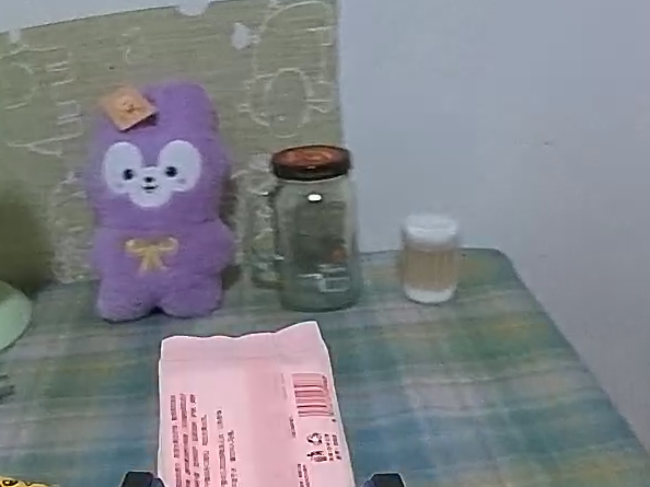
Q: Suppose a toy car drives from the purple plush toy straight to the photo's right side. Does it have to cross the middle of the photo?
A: yes
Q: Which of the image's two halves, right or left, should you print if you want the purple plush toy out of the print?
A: right
